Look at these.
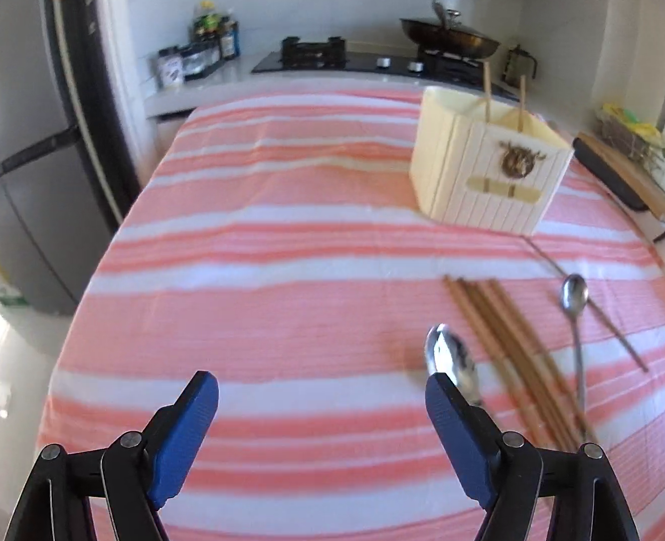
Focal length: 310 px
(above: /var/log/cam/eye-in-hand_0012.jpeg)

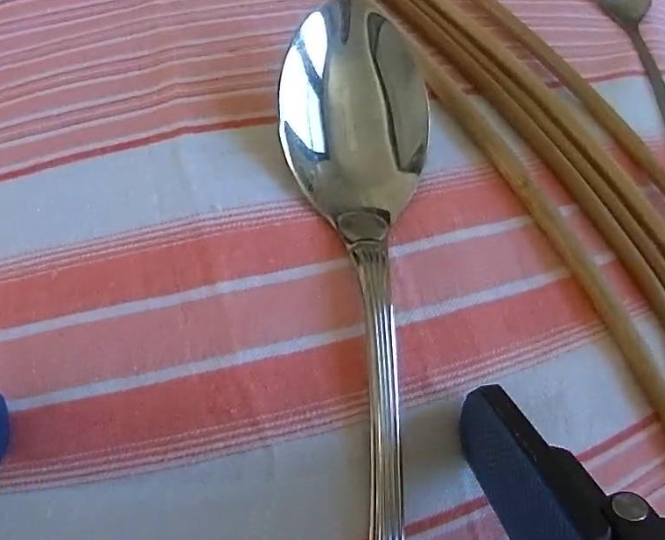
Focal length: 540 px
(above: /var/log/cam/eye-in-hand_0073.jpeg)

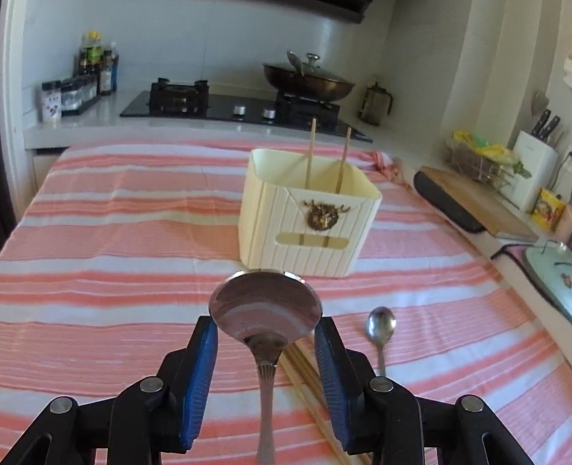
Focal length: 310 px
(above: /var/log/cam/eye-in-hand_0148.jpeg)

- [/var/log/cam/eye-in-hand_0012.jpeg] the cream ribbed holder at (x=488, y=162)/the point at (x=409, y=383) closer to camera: point at (x=409, y=383)
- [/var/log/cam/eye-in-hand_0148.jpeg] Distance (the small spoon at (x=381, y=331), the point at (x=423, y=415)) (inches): 11.1
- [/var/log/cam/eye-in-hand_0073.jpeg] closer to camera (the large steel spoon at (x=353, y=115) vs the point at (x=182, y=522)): point at (x=182, y=522)
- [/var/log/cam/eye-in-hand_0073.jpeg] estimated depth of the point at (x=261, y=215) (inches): 5.1
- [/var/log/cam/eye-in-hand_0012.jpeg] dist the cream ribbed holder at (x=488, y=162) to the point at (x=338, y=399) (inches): 9.7
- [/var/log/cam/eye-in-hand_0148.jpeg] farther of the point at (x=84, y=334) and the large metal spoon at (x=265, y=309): point at (x=84, y=334)
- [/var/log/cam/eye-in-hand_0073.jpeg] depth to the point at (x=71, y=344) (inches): 4.2
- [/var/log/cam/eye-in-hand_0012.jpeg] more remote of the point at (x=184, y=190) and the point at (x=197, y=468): point at (x=184, y=190)
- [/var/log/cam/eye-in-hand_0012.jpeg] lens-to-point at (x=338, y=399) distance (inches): 7.4
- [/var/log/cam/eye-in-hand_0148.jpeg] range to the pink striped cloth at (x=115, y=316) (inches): 11.0
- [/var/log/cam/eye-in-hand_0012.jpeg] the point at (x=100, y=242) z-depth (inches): 29.5
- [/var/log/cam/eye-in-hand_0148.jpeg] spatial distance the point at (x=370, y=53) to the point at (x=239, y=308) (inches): 56.8
